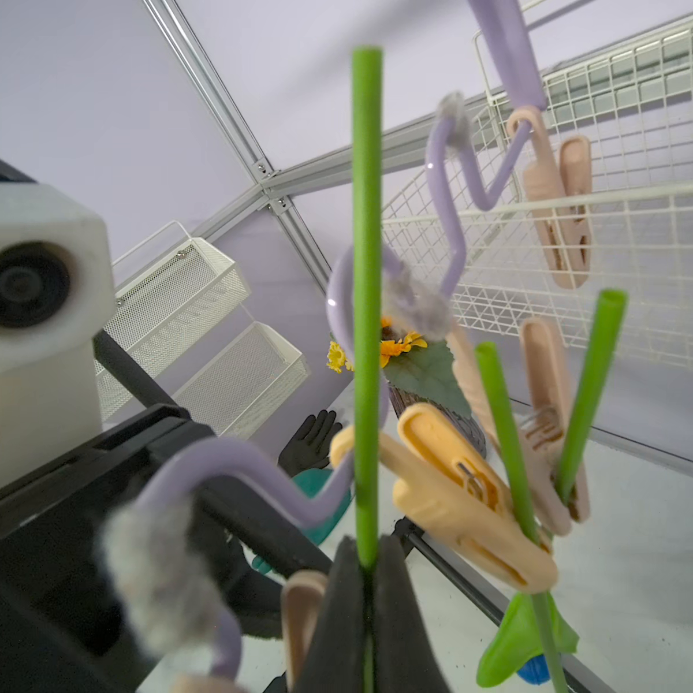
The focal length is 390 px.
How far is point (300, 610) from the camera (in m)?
0.099
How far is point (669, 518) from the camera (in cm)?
39.2
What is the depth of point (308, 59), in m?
0.445
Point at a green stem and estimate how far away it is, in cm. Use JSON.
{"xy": [365, 56], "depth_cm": 5.6}
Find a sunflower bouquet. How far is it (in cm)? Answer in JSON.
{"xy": [415, 362], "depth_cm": 37.6}
